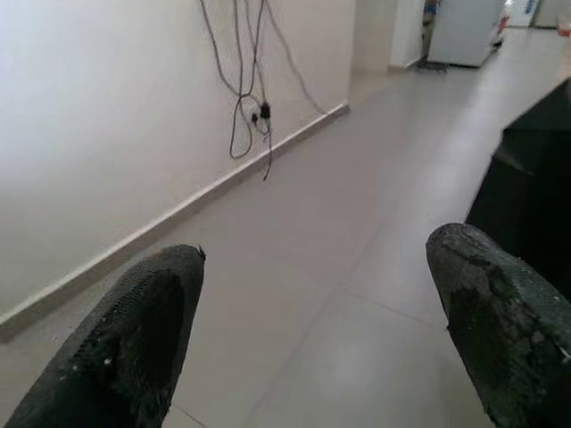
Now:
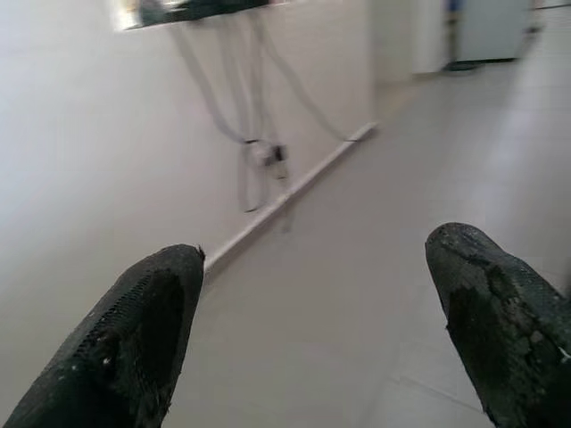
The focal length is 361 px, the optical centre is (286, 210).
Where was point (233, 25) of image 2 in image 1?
out of view
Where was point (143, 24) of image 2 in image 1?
out of view
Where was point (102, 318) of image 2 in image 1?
on the gripper
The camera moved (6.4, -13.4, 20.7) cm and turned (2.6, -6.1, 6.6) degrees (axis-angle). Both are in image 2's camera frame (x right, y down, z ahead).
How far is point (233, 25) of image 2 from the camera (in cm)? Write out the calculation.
In image 1: out of view, so can't triangulate
Estimated depth ≈ 105.9 cm
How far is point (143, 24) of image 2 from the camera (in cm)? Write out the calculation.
In image 1: out of view, so can't triangulate
Estimated depth ≈ 85.7 cm
